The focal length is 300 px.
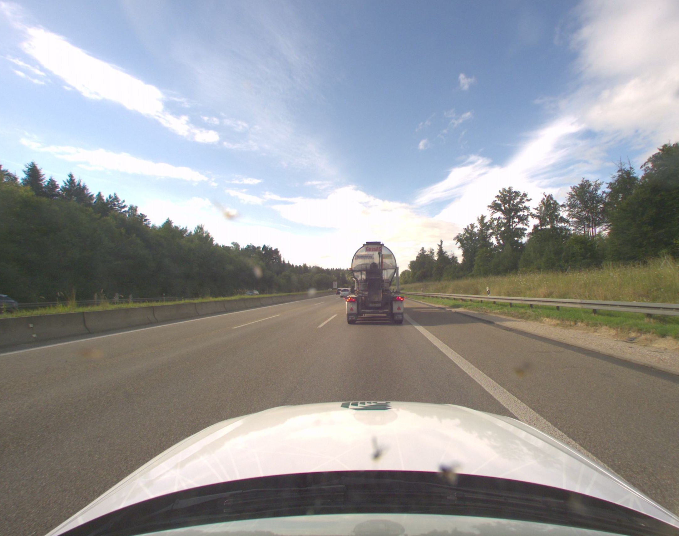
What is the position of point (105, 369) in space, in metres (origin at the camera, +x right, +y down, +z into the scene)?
(-4.52, 1.97, 6.16)

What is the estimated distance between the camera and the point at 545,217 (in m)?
71.8

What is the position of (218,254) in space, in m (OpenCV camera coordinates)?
(-24.84, -2.55, 65.22)

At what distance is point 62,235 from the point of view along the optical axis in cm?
3379

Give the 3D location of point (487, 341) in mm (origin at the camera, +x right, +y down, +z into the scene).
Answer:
(4112, 2020, 7983)

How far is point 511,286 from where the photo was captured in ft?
77.5

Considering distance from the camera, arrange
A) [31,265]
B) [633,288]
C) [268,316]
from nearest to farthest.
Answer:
[633,288], [268,316], [31,265]

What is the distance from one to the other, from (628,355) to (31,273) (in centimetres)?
4441

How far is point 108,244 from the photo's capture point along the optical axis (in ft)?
125

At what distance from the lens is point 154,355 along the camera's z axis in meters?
7.45

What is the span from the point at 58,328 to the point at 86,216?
38.4 meters

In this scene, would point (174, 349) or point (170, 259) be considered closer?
point (174, 349)

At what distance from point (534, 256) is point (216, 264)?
235 feet

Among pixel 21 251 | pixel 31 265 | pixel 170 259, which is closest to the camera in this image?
pixel 21 251

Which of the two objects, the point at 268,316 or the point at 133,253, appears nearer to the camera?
the point at 268,316

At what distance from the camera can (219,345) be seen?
28.1 feet

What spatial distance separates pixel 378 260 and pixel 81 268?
125 ft

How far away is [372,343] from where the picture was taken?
809 centimetres

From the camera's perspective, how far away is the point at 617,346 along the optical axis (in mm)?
6636

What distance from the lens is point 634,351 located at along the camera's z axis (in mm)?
6102

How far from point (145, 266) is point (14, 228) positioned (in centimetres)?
1226

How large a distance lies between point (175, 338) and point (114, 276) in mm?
38595

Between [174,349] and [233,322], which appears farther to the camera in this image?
[233,322]
